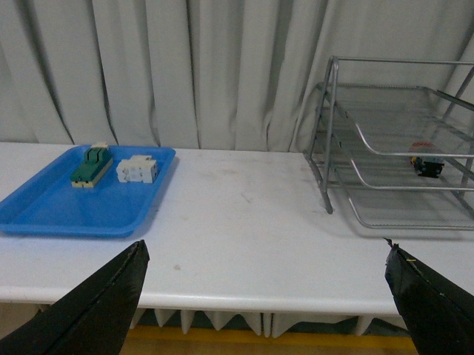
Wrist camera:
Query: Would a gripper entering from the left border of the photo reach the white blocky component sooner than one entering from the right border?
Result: Yes
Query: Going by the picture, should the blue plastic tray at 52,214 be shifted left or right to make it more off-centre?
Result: Left
